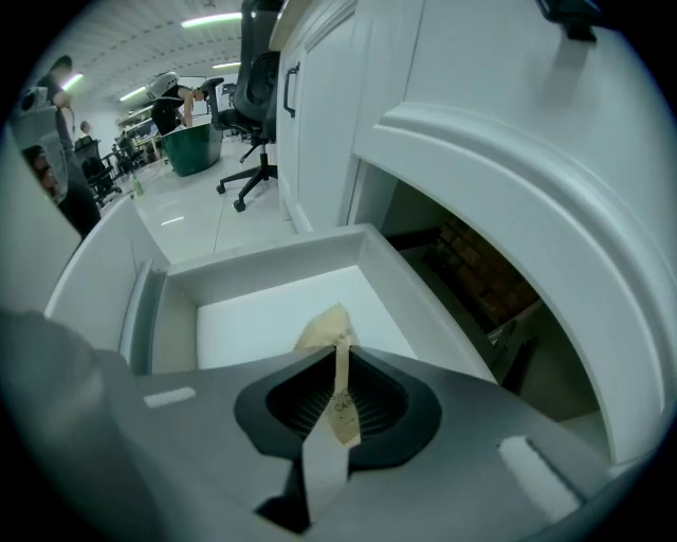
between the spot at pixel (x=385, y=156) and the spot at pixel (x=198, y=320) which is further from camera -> the spot at pixel (x=198, y=320)
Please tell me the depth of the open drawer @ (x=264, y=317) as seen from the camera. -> 15.2 cm
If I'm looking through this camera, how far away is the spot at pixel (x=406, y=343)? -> 15.4 cm
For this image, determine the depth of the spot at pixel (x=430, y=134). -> 6.4 cm
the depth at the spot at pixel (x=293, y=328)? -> 15.0 cm
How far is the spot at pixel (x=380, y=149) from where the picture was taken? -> 10.0 cm
